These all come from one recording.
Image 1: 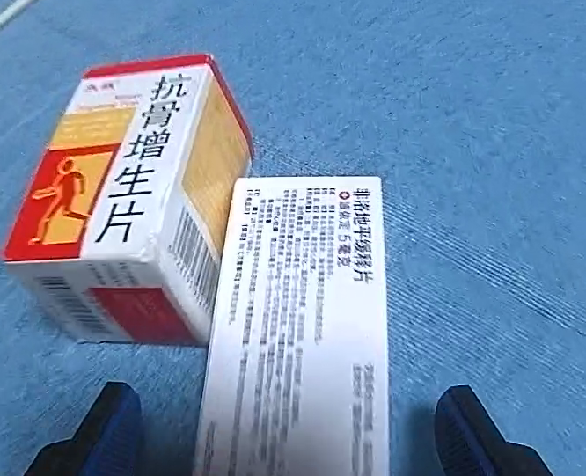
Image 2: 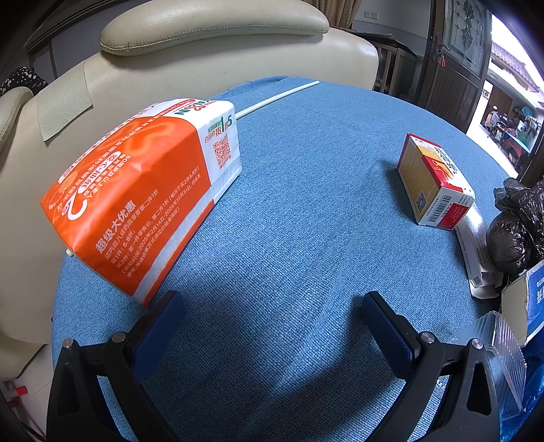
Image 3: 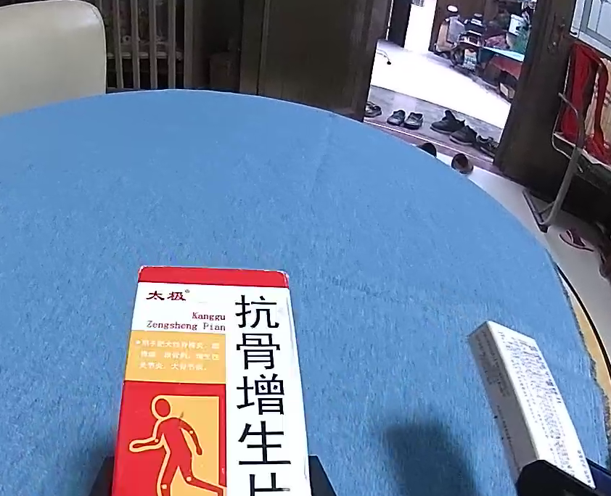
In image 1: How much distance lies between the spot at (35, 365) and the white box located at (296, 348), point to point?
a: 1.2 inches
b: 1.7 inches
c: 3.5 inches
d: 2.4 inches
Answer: c
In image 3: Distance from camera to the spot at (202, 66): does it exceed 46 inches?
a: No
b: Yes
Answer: b
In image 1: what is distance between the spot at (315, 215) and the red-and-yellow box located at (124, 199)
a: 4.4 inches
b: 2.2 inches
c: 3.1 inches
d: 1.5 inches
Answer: b
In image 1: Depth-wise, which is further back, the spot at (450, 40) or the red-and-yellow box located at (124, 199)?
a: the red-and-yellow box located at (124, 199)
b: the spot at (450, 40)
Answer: b
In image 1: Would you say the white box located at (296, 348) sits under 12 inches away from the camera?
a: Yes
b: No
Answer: a
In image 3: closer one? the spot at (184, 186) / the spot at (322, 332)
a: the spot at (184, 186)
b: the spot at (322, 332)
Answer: b
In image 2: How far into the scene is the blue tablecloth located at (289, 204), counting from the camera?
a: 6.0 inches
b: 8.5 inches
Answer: a
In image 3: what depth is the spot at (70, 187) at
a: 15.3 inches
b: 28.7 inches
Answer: a
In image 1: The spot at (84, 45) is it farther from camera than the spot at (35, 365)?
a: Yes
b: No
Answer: a
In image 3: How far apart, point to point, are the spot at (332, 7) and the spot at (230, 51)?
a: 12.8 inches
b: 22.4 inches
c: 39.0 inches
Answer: b
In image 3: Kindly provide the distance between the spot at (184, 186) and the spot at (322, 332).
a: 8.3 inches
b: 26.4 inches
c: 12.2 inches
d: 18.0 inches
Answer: a
